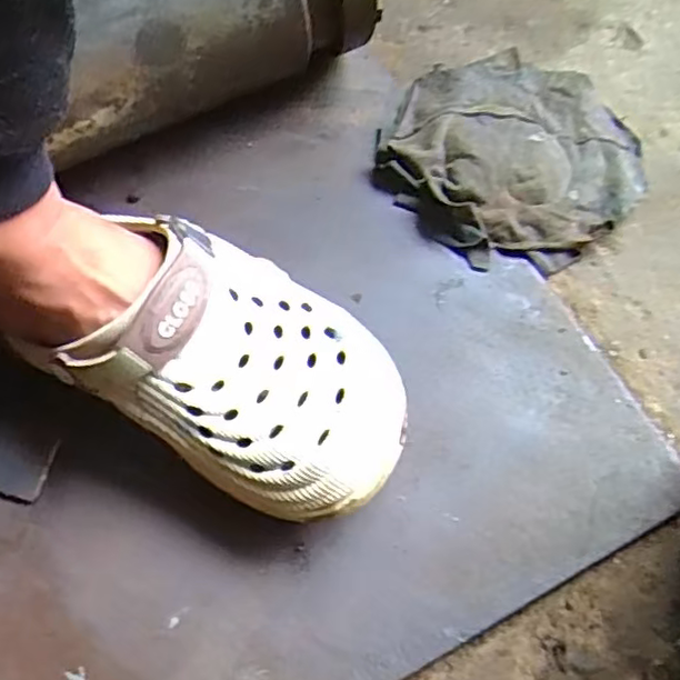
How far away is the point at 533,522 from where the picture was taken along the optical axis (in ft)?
1.230

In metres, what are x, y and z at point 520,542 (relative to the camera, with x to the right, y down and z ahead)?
(0.095, 0.107, 0.371)

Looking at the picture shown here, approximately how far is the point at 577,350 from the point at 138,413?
250mm

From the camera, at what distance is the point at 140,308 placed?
1.050 ft

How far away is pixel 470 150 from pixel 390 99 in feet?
0.280

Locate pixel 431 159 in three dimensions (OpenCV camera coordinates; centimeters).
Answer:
(5.8, -11.5, 45.0)

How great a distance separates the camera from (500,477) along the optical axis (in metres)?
0.386

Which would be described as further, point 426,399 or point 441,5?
point 441,5

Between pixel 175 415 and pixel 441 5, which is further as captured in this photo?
pixel 441 5

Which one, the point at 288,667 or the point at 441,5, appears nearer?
the point at 288,667

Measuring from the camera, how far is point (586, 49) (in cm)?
51.5

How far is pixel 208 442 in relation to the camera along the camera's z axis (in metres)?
0.342

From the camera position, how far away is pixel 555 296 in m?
0.433

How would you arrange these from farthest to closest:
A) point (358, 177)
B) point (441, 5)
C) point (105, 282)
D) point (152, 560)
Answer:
point (441, 5) → point (358, 177) → point (152, 560) → point (105, 282)

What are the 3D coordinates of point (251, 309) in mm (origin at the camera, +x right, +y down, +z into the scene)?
(-46, -16, 365)

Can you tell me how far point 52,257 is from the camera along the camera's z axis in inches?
13.02

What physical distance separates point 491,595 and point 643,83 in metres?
0.368

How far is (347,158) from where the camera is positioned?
47.6 cm

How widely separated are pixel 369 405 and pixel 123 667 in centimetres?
18.1

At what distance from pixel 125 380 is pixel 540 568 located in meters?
0.230

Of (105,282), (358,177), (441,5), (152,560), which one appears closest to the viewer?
(105,282)

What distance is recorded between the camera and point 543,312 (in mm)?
426

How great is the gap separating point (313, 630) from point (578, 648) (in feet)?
0.444
